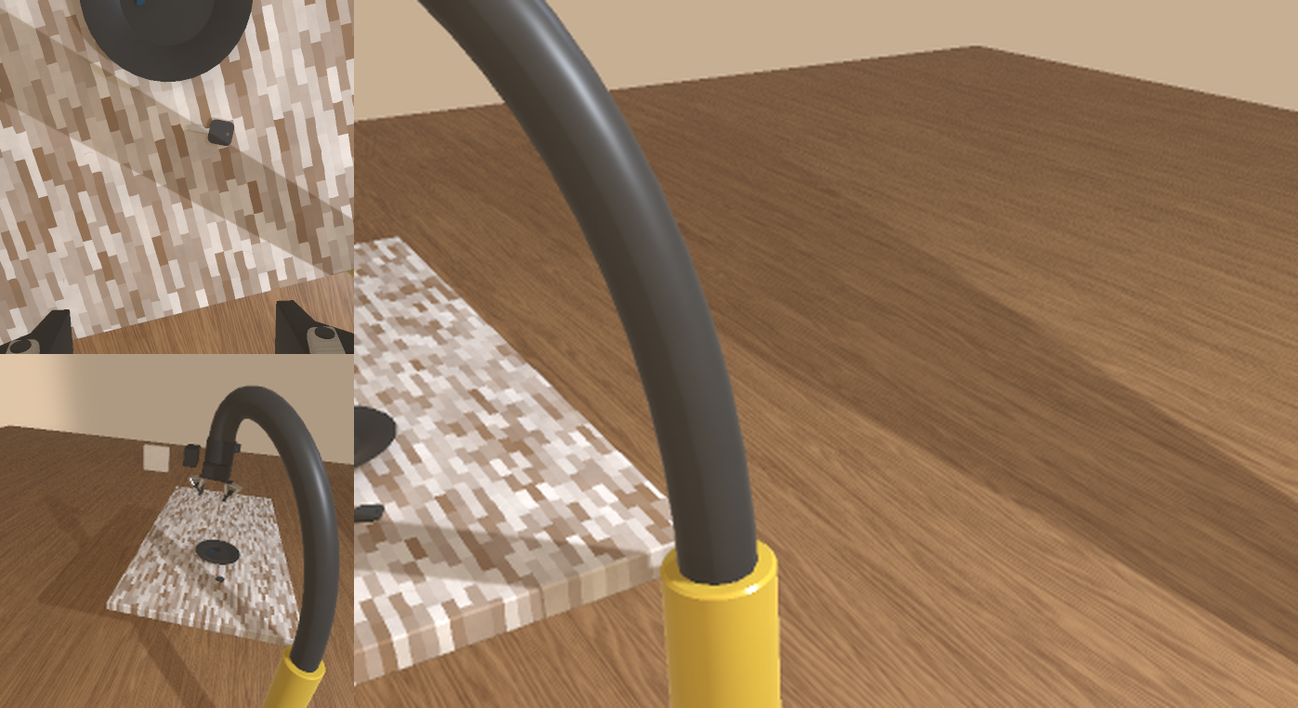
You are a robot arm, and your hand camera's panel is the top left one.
Question: The plate at (167,21) — depth, in mm? Roughly is fine. Return JSON.
Answer: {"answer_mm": 368}

Question: Work out how far the key at (217,132) is from the camera's viewpoint. (in mm) Roughly is fine. Return JSON.
Answer: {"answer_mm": 386}

Question: Need depth of the spot at pixel (97,202) from the camera. (in mm) Roughly is fine. Return JSON.
Answer: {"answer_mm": 399}

Question: Depth estimate for the spot at pixel (124,303), please. (in mm) Roughly is fine. Return JSON.
Answer: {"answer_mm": 417}

Question: Does the gap between the lens and the spot at pixel (55,266) exceed 200 mm? Return JSON.
Answer: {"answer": true}

Question: Is the spot at pixel (206,44) less than 700 mm away from where the picture was taken? Return JSON.
Answer: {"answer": true}

